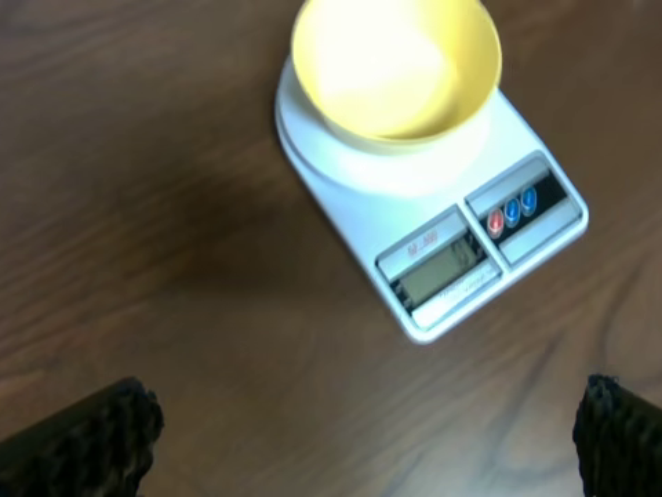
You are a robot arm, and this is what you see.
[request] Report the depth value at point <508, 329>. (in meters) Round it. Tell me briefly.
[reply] From where the picture was taken, point <508, 329> is about 0.29 meters away.
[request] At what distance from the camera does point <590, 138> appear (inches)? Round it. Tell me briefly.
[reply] Looking through the camera, point <590, 138> is about 13 inches away.
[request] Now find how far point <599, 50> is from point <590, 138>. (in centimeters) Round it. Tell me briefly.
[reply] Straight-line distance, point <590, 138> to point <599, 50>: 8 centimeters.
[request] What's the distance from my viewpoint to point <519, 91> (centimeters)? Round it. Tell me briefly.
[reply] Point <519, 91> sits 33 centimeters from the camera.
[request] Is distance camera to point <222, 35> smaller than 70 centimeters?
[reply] Yep
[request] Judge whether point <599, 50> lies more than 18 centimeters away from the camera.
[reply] Yep
